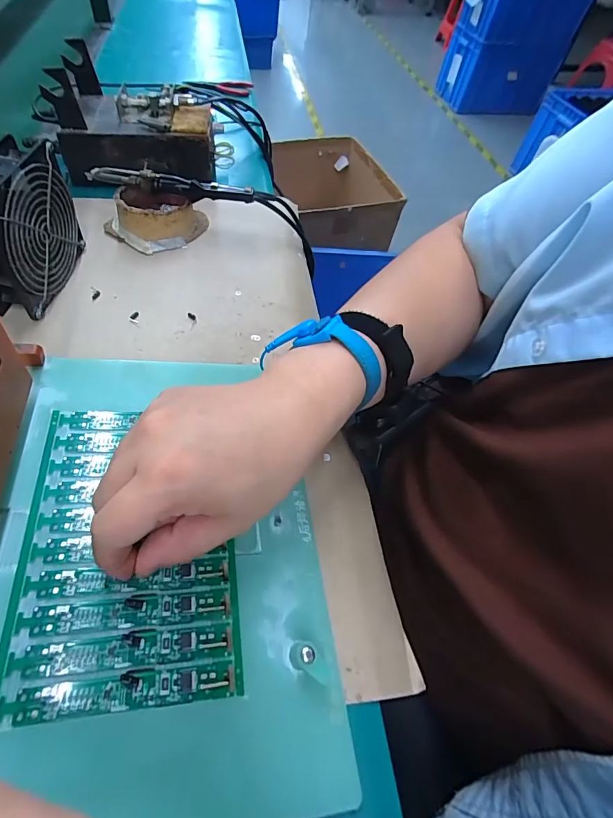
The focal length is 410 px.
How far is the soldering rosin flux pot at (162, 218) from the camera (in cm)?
46.8
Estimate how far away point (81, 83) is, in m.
0.476
